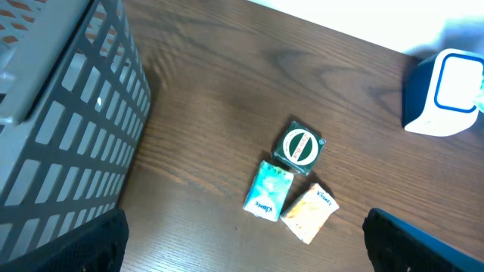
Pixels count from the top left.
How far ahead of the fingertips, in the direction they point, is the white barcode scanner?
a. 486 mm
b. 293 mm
b.

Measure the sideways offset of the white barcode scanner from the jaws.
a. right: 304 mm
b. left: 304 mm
a.

